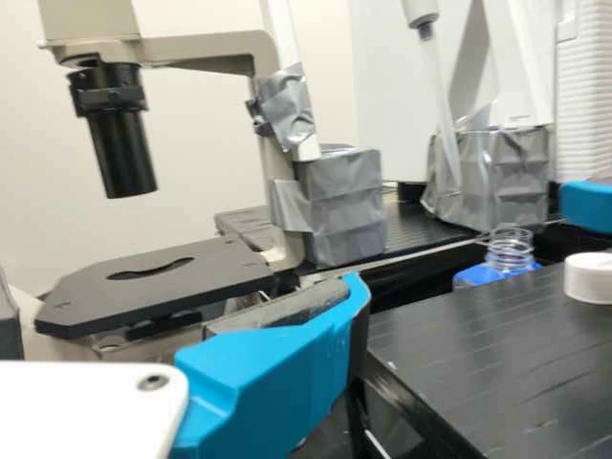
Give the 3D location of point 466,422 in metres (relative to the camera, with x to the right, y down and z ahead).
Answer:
(0.073, 0.087, 0.191)

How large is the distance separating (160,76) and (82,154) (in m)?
0.27

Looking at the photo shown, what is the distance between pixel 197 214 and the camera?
1129 millimetres

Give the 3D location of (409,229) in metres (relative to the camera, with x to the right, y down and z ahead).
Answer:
(0.131, 0.000, 0.527)

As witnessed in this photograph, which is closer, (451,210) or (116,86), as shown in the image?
(116,86)

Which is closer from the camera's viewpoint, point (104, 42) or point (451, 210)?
point (104, 42)

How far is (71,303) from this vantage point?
34.9 cm

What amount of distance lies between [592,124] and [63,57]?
0.53m

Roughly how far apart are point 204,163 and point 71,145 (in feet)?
1.01

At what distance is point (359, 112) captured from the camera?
0.75m

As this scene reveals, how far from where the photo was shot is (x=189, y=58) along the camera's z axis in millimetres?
362

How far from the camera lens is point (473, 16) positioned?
53.4 cm

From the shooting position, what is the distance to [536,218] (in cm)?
47.7

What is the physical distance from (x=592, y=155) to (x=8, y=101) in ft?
3.67

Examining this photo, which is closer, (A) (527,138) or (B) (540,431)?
(B) (540,431)

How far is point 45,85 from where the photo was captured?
96.4cm

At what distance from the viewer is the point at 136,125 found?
36.2cm
